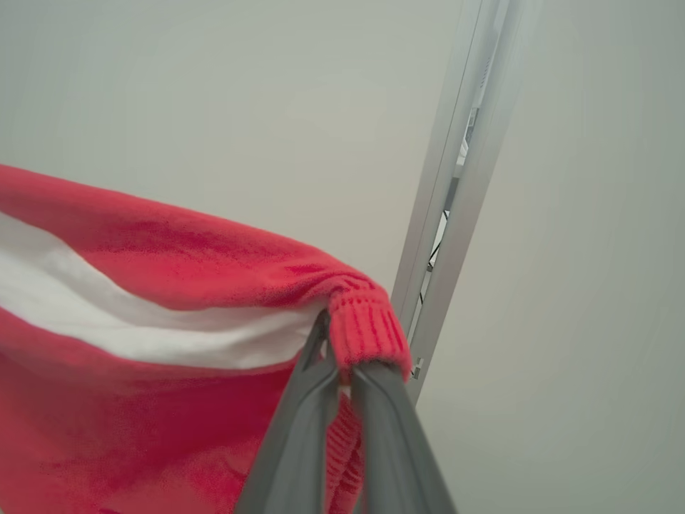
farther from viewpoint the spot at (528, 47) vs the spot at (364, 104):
the spot at (364, 104)
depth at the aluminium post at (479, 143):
418mm
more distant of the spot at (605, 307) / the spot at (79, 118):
the spot at (79, 118)
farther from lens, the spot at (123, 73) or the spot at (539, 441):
the spot at (123, 73)
